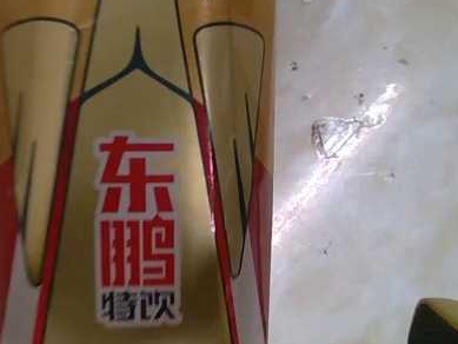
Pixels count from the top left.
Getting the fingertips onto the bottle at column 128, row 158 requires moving 0.012m left, 0.033m up and 0.006m forward.
